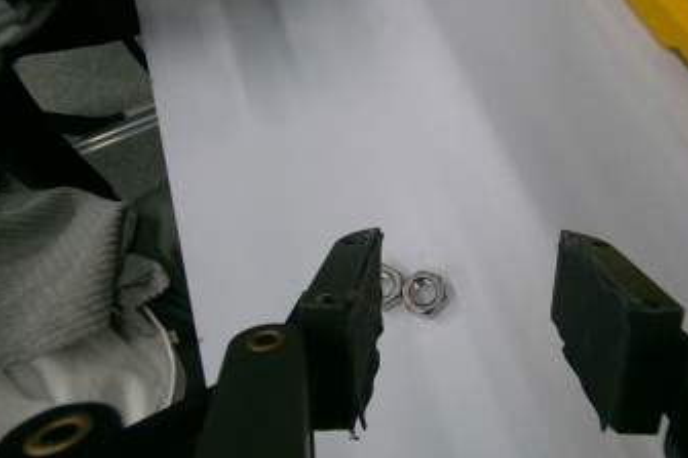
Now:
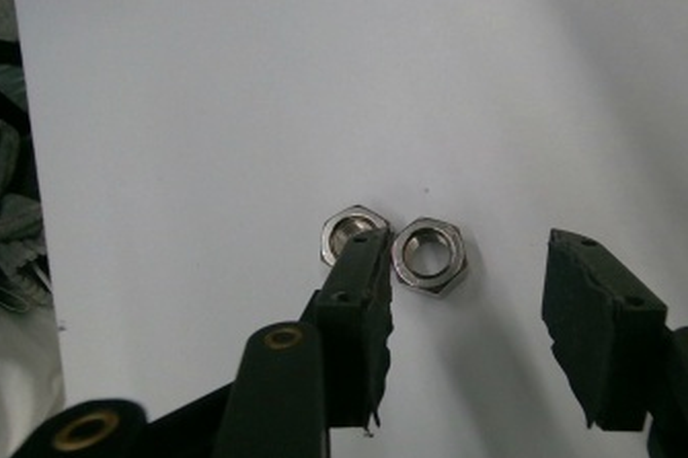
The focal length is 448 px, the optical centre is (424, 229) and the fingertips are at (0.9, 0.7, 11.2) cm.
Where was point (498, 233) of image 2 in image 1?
[466, 279]
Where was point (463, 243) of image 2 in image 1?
[444, 285]
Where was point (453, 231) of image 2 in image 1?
[438, 278]
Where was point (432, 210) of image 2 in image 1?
[426, 266]
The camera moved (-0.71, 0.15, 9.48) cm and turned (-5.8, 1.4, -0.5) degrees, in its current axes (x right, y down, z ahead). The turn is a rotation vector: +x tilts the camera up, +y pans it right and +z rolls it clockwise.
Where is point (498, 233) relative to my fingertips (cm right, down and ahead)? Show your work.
In image 1: (466, 279)
Lens distortion: small
Corrected for the turn = (466, 279) rotated by (5.8, -1.4, 0.5) degrees = (455, 234)
Disparity in x = 455 - 498 = -43 px
Pixels from centre = 455 - 424 = 31 px
Depth = (focal length × move right - pixels from centre × move ahead) / disparity = (448 × (-0.71) - 31 × 9.48) / (-43) = (-318.08 - 293.88) / (-43) = -611.96 / (-43) = 14.2 cm
Right of the camera = (x - centre x) × depth / focal length = (498 - 424) × 14.2 / 448 = 2.3 cm
Down from the camera = (y - centre y) × depth / focal length = (233 - 229) × 14.2 / 448 = 0.1 cm
Offset = (right, down, depth) - fingertips = (2.3, 0.1, 14.2) - (0.9, 0.7, 11.2) = (1.4, -0.6, 3.0) cm
Between the fingers? no
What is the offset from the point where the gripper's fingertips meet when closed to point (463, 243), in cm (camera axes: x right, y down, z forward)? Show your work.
In image 1: (444, 285)
Lens distortion: small
Corrected for the turn = (444, 285) rotated by (5.8, -1.4, 0.5) degrees = (433, 239)
Disparity in x = 433 - 463 = -30 px
Pixels from centre = 433 - 424 = 9 px
Depth = (focal length × move right - pixels from centre × move ahead) / disparity = (448 × (-0.71) - 9 × 9.48) / (-30) = (-318.08 - 85.32) / (-30) = -403.4 / (-30) = 13.4 cm
Right of the camera = (x - centre x) × depth / focal length = (463 - 424) × 13.4 / 448 = 1.2 cm
Down from the camera = (y - centre y) × depth / focal length = (243 - 229) × 13.4 / 448 = 0.4 cm
Offset = (right, down, depth) - fingertips = (1.2, 0.4, 13.4) - (0.9, 0.7, 11.2) = (0.3, -0.3, 2.2) cm
Between the fingers? no
